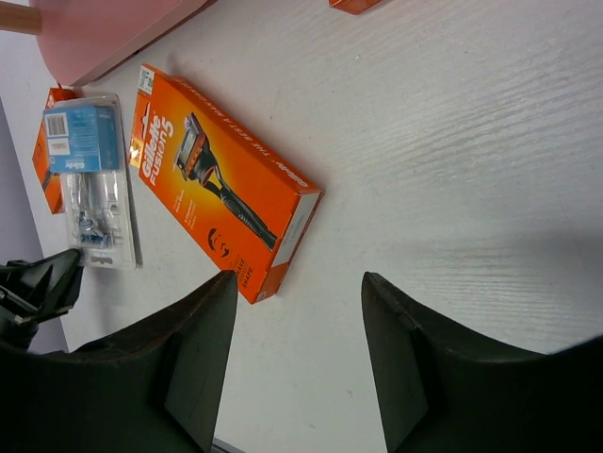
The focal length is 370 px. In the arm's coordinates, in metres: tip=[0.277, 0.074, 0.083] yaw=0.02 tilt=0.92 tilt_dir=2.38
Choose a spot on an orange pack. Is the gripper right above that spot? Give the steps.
Orange pack: pixel (239, 198)
Going straight down, the gripper lands at: (393, 231)
Error right in the picture ≈ -0.102 m
Error up in the picture ≈ 0.007 m
Picture right, in the arm's axes = (cos(yaw), sin(yaw)) = (cos(0.02), sin(0.02)) = (1.000, 0.020)
Picture up, in the arm's axes = (-sin(yaw), cos(yaw)) = (-0.020, 1.000)
Move = error right × picture right + error up × picture up = -0.102 × (1.000, 0.020) + 0.007 × (-0.020, 1.000) = (-0.102, 0.005) m
Goal = tip + move = (0.277, 0.074) + (-0.102, 0.005) = (0.175, 0.079) m
Length of the move = √((-0.102)² + 0.005²) = 0.102 m
Lined up (within 0.02 m)? 0.102 ≥ 0.02, so no
